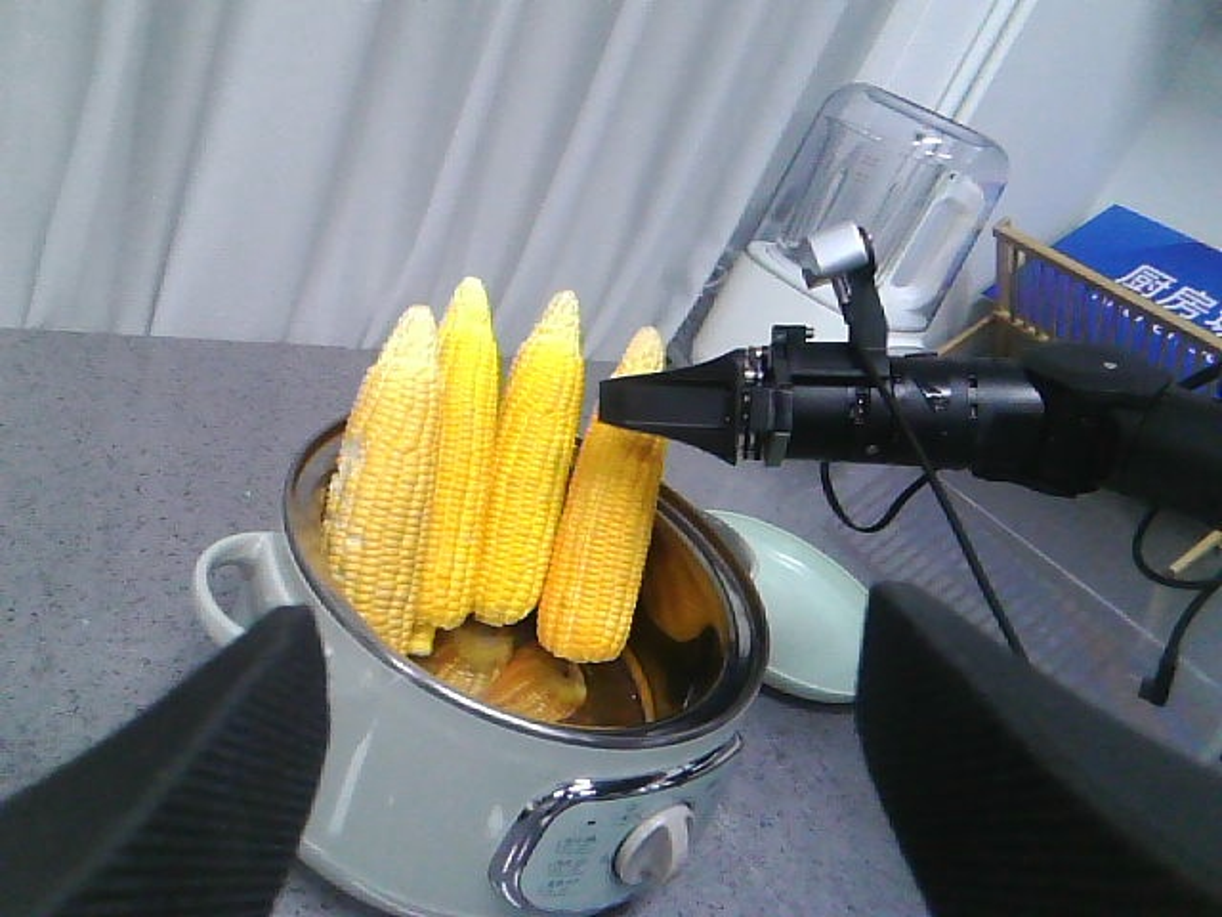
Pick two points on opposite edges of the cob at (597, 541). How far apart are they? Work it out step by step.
Actual span ≈ 4.9 cm
Edges: (557, 532), (646, 554)
Span in the image = √((646 − 557)² + (554 − 532)²) = 92 px
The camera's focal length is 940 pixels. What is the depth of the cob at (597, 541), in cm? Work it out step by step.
Distance = focal length × actual span / span in the image = 940 × 4.9 / 92 = 50.1 cm
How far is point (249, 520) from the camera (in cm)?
59.6
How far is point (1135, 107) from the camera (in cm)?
139.3
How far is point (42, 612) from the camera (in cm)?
48.0
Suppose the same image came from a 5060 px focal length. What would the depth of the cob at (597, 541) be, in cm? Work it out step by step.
Distance = focal length × actual span / span in the image = 5060 × 4.9 / 92 = 269.5 cm
